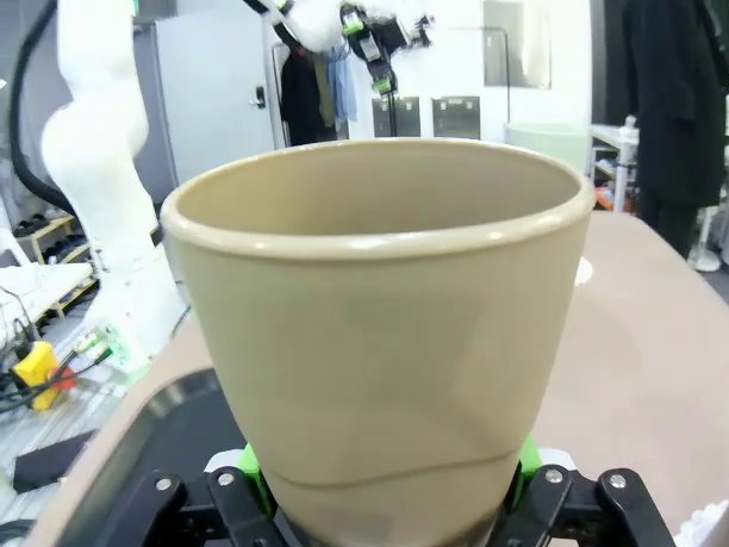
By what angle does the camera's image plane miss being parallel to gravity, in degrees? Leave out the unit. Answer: 27
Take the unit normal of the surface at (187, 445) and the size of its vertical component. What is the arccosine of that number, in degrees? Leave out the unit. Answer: 1
